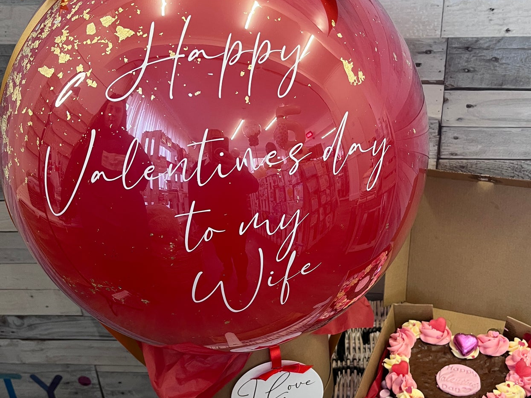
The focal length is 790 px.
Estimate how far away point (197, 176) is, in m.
0.59
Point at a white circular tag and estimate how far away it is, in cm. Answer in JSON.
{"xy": [276, 396], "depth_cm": 87.1}
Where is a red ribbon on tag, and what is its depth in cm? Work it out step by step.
Location: (280, 364)
Opposite edges: (259, 374), (311, 367)
Size in the image = √((311 - 259)² + (374 - 367)²) = 52 px
True size ≈ 5.6 cm
Depth = focal length · true size / size in the image = 790 · 5.6 / 52 = 85.1 cm
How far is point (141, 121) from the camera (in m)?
0.59
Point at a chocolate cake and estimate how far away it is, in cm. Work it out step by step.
Location: (457, 382)
Opposite edges: (383, 365), (529, 395)
Size in the image = √((529 - 383)² + (395 - 365)²) = 149 px
True size ≈ 17.7 cm
Depth = focal length · true size / size in the image = 790 · 17.7 / 149 = 93.8 cm
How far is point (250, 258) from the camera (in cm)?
61.5
